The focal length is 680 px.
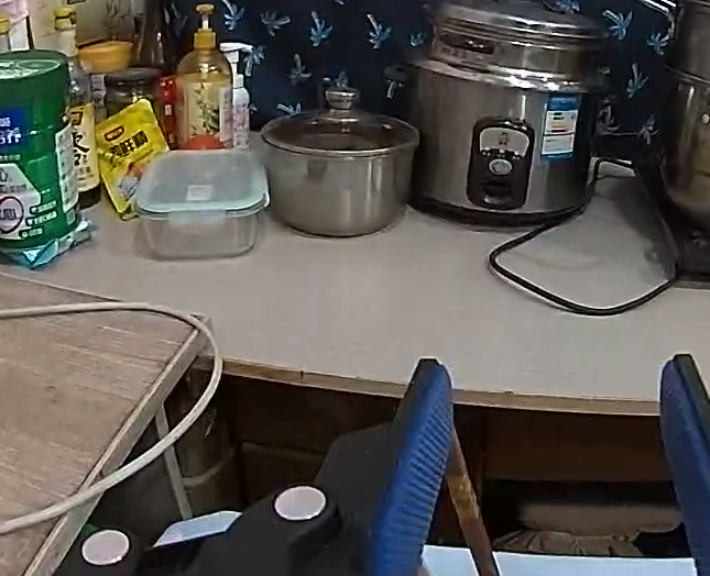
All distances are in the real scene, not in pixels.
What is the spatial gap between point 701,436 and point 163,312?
1.747ft

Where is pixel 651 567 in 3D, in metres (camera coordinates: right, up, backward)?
(0.181, -0.192, -0.391)

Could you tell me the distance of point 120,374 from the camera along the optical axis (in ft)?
1.625

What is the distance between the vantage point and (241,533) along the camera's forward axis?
0.082 meters

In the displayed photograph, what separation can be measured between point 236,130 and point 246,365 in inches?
19.65

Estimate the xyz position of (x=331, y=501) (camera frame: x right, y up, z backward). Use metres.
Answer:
(-0.004, -0.028, -0.086)

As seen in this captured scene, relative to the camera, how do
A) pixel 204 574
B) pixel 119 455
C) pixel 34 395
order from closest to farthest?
pixel 204 574 < pixel 119 455 < pixel 34 395

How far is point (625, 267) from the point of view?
716 millimetres

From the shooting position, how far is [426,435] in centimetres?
10.7

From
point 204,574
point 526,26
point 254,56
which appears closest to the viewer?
point 204,574

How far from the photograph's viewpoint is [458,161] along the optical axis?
0.773 m

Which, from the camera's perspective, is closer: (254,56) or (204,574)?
(204,574)

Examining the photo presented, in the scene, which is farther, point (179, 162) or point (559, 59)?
point (179, 162)

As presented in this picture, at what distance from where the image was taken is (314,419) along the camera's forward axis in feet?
2.396

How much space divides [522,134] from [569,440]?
1.127 ft

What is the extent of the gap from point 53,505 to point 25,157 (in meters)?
0.399

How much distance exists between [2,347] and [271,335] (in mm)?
242

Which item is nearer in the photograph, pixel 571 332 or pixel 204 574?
pixel 204 574

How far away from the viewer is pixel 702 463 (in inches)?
3.34

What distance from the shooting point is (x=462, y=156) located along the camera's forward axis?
76.7 cm

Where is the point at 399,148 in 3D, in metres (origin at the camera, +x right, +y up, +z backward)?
(0.049, 0.159, -0.767)

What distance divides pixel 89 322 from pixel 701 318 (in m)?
0.577

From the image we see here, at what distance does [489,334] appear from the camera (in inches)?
23.74
